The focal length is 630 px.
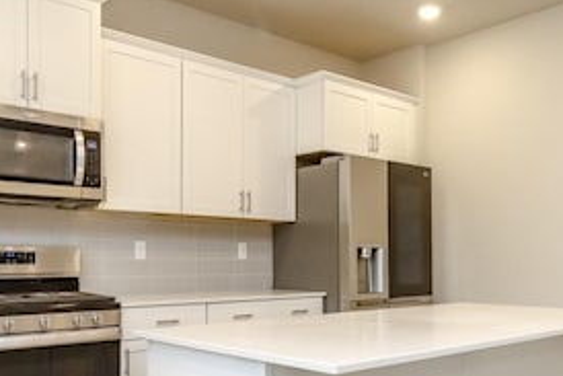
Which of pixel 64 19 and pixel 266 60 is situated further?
pixel 266 60

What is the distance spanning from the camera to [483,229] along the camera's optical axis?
426 centimetres

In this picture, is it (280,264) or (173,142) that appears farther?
(280,264)

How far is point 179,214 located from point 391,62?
2.31 m

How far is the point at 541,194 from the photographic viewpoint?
3964mm

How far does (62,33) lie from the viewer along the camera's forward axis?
10.5 ft

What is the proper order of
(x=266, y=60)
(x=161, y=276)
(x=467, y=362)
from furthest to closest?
(x=266, y=60) > (x=161, y=276) > (x=467, y=362)

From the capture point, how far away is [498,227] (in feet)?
13.7

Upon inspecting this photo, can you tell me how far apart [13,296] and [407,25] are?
3046 millimetres

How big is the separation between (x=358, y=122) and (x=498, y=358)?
2.41 meters

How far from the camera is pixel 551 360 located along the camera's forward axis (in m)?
2.37

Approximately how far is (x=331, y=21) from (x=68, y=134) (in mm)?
2059

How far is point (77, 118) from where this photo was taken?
10.4 ft

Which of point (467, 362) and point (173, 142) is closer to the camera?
point (467, 362)

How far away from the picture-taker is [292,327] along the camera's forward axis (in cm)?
194

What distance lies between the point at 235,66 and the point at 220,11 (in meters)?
0.52

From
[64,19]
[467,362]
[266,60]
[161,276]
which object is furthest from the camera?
[266,60]

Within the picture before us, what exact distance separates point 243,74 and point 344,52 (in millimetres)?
1344

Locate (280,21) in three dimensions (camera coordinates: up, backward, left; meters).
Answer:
(1.10, -4.45, -0.01)

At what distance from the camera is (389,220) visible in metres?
4.11

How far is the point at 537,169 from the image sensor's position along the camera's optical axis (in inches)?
158

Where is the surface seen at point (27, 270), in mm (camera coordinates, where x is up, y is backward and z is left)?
(-428, -3267, 1272)

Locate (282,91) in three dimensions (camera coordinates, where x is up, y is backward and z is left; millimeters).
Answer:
(608, -4237, -20)
